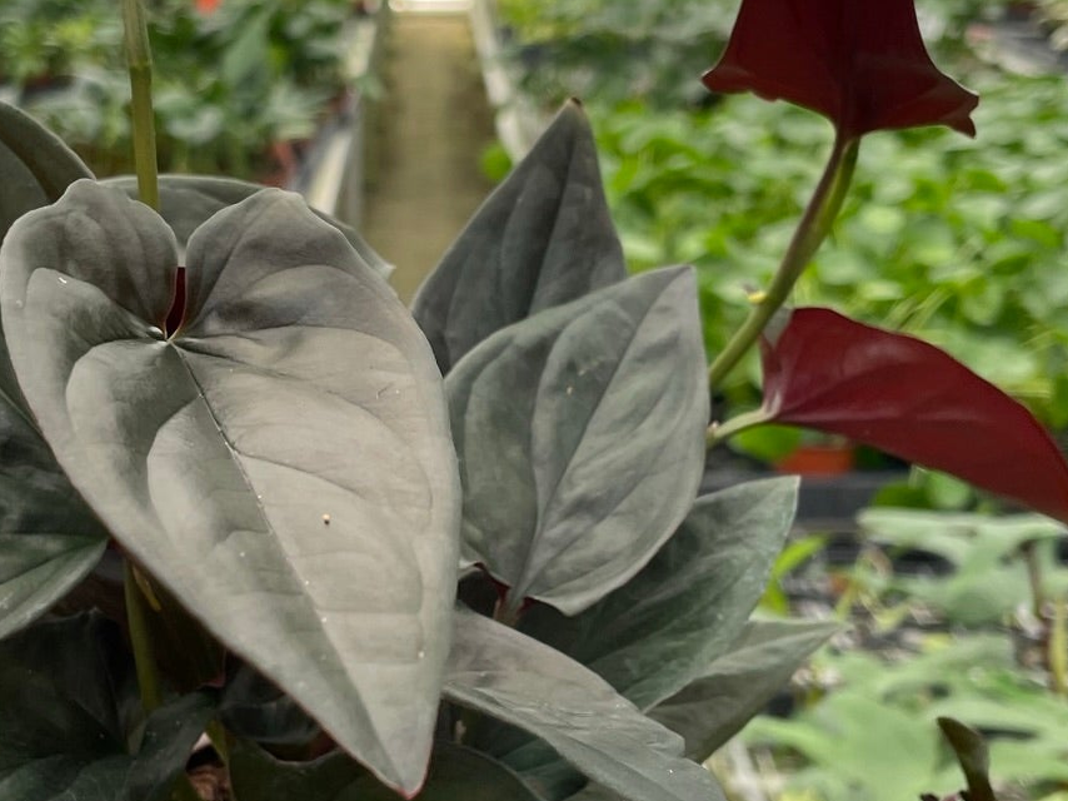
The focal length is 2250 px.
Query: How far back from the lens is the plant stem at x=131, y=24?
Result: ~0.456 m
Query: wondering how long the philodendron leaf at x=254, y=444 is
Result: ~0.114 m
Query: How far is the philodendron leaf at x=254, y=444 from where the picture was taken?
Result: ~0.387 m
